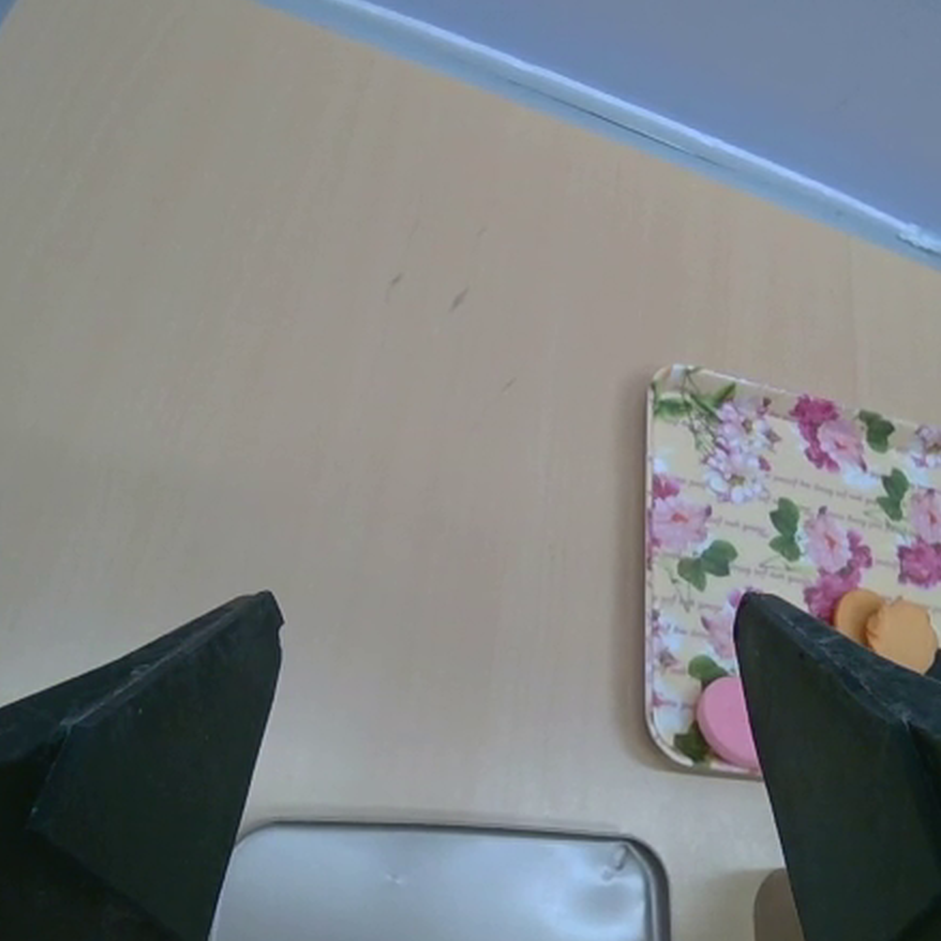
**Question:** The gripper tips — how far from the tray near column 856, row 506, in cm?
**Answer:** 37.8 centimeters

